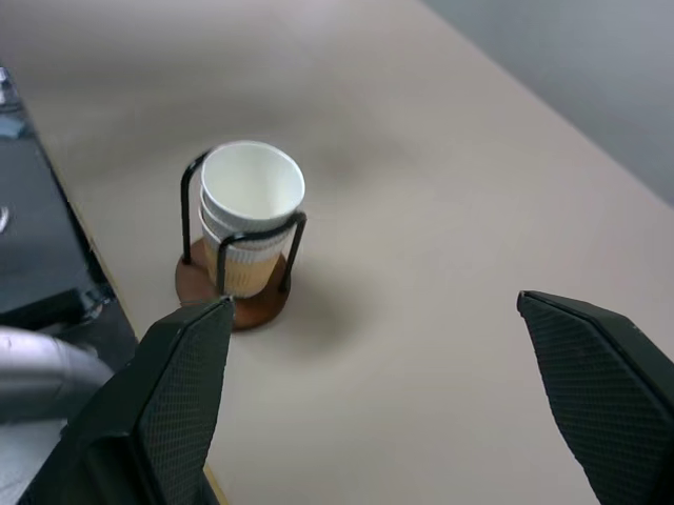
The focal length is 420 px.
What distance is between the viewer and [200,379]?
0.265ft

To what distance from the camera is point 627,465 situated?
68 mm

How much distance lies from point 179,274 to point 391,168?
12.05 inches

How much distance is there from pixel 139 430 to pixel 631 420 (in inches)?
2.98

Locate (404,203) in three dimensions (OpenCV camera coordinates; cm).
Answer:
(9.1, -6.3, 52.0)

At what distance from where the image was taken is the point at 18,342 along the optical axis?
1.577ft

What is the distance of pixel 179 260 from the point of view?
0.384 meters

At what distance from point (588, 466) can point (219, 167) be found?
0.866ft

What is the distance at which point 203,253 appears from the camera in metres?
0.391

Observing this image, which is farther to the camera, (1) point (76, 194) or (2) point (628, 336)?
(1) point (76, 194)

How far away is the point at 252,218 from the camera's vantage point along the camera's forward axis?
0.268 m

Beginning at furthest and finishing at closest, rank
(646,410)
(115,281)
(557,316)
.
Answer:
(115,281) → (557,316) → (646,410)

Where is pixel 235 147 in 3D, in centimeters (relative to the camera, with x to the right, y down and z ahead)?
(-6.8, -7.5, 29.4)

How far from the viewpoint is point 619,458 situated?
0.070 meters

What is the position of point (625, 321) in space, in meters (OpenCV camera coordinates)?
(0.055, 0.013, 0.077)

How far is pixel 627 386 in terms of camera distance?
6.7 cm

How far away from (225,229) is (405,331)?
21.9cm

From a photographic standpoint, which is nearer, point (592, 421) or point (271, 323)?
point (592, 421)

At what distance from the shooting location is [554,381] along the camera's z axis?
9.0 cm

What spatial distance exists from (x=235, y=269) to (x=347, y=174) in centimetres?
24.7

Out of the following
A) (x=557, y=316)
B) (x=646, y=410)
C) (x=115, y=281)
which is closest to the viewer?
(x=646, y=410)

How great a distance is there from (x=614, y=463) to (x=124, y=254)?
39.3cm

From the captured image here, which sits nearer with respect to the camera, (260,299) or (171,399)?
(171,399)
